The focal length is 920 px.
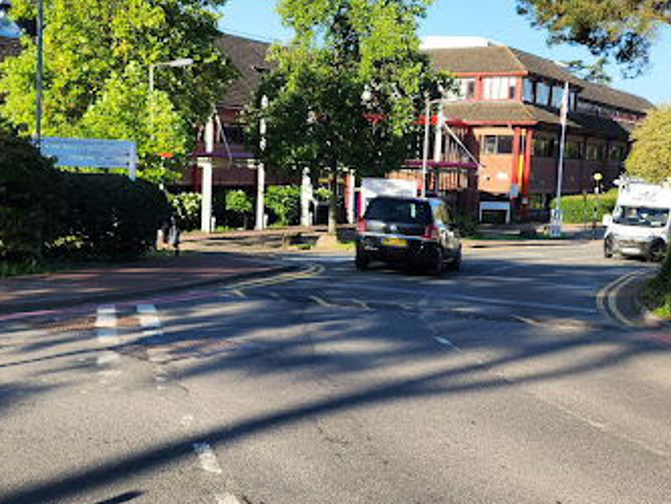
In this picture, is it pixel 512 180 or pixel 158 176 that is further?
pixel 512 180

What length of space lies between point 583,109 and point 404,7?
49535 mm

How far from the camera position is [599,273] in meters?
27.2

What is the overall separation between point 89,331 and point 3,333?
1.11 m

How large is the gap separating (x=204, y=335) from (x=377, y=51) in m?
23.9

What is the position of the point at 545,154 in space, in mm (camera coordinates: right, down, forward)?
(14942, -7080, 68860)

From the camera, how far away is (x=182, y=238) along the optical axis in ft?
124

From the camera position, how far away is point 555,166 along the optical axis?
70.9 meters

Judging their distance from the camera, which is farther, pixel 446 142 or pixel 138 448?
pixel 446 142

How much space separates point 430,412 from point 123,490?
3416 mm

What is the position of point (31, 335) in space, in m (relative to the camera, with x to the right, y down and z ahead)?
(-3.86, 1.07, 11.40)

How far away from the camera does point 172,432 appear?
23.3ft

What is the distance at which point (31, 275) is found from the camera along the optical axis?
57.0 feet

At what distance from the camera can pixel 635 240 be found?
3328cm

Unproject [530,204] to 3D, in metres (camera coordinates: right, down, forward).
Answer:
(13.88, -3.43, 68.54)

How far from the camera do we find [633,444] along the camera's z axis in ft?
25.4

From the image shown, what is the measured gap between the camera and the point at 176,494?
18.6 feet

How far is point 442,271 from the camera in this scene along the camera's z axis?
2378 centimetres

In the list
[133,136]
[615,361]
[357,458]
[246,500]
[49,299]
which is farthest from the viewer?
[133,136]

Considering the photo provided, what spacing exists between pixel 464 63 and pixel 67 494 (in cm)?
6561

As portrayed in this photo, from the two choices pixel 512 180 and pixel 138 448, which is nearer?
pixel 138 448

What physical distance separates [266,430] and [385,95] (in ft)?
96.7

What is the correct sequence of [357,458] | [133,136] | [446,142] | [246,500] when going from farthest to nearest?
[446,142], [133,136], [357,458], [246,500]
